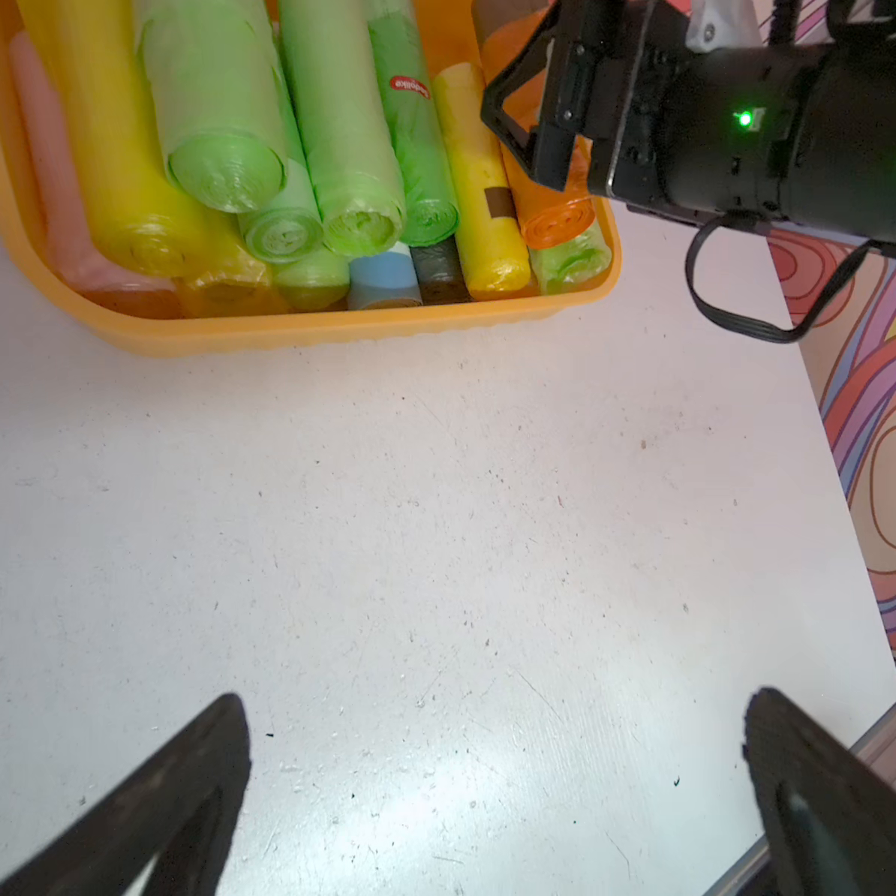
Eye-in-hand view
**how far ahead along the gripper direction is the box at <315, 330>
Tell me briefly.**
The box at <315, 330> is 7.2 inches ahead.

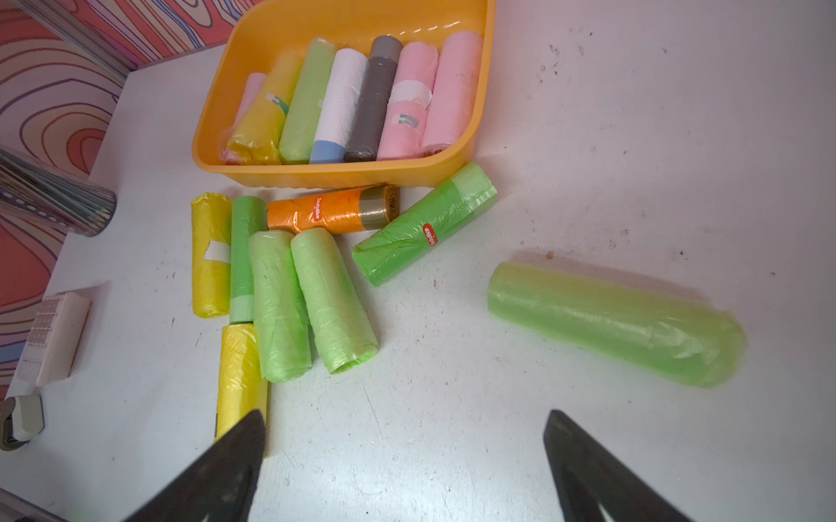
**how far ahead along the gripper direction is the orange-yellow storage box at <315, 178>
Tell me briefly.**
The orange-yellow storage box at <315, 178> is 10.2 inches ahead.

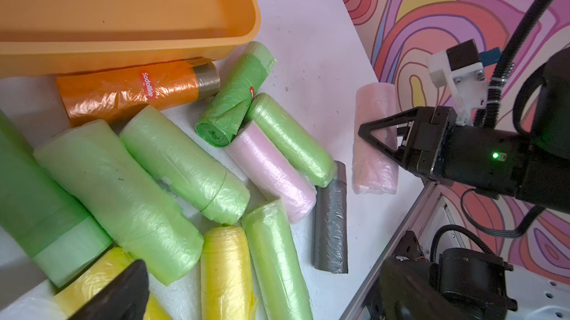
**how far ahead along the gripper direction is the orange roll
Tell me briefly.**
The orange roll is 5.9 inches ahead.

